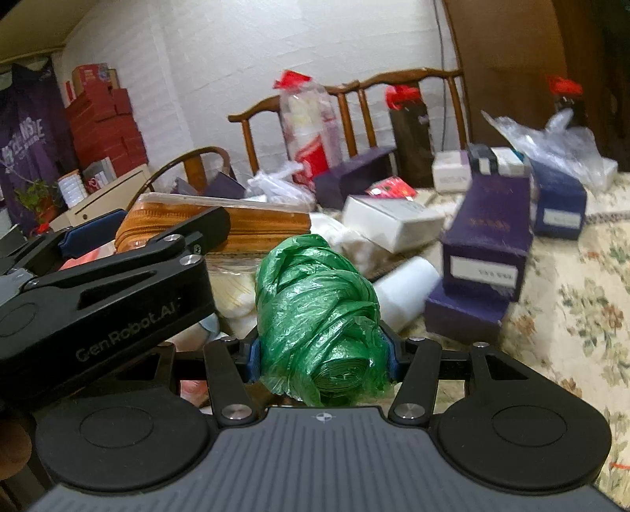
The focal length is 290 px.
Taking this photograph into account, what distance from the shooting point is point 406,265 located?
0.237 meters

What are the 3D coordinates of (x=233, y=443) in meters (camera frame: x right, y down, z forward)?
(-0.017, 0.036, 0.046)

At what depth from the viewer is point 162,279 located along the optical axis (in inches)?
2.76

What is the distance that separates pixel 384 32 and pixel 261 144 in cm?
81.7

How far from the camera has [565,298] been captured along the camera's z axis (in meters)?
0.192

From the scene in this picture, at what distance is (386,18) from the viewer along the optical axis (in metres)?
1.005

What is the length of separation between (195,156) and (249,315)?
145.8 cm

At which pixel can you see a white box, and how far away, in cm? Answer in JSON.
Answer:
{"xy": [393, 222], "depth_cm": 24.2}

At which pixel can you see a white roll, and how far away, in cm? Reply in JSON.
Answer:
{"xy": [405, 289], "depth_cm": 21.9}

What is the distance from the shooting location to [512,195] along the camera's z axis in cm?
20.1

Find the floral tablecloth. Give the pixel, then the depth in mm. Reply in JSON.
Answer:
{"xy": [571, 299], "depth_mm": 188}

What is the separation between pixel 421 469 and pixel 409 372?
3.6 centimetres

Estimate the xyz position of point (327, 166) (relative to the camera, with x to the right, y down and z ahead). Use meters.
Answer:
(0.004, -0.152, 0.495)

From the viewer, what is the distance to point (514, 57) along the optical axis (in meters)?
0.688

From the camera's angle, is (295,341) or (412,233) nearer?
(295,341)

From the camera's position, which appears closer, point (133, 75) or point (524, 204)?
point (524, 204)

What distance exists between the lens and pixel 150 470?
0.034 meters

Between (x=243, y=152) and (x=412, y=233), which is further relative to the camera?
(x=243, y=152)

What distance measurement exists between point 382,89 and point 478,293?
1.309 meters

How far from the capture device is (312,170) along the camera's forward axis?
19.63 inches
